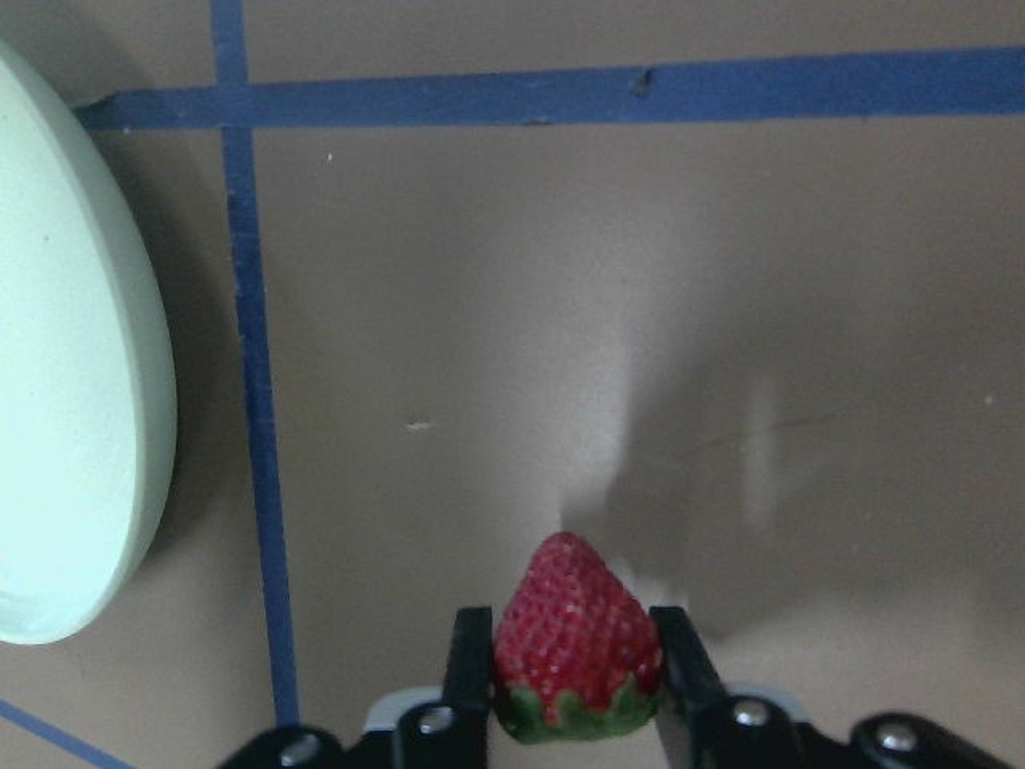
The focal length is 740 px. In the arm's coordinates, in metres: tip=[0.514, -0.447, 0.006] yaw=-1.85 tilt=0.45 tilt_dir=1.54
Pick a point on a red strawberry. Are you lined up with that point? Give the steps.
Red strawberry: pixel (577, 643)
Spot straight below the gripper: (571, 654)
Gap right in the picture ≈ 0.011 m
Gap up in the picture ≈ 0.018 m
Picture right, in the arm's axes = (cos(yaw), sin(yaw)) = (cos(-1.85), sin(-1.85)) = (-0.276, -0.961)
Picture up, in the arm's axes = (-sin(yaw), cos(yaw)) = (0.961, -0.276)
Move = gap right × picture right + gap up × picture up = 0.011 × (-0.276, -0.961) + 0.018 × (0.961, -0.276) = (0.014, -0.016) m
New position = tip + move = (0.514, -0.447) + (0.014, -0.016) = (0.528, -0.463) m
Length of the move = √(0.014² + (-0.016)²) = 0.021 m
Lined up (within 0.02 m)? 0.021 ≥ 0.02, so no
